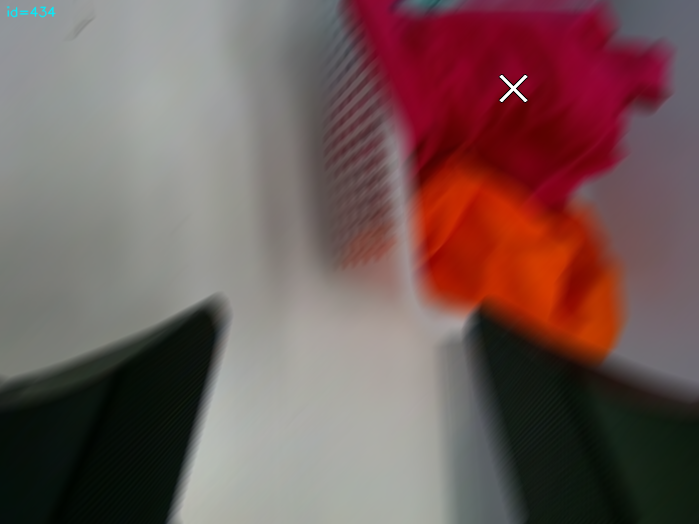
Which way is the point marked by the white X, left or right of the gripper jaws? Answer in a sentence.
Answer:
With respect to the fingers, the point marked by the white X is located on the right.
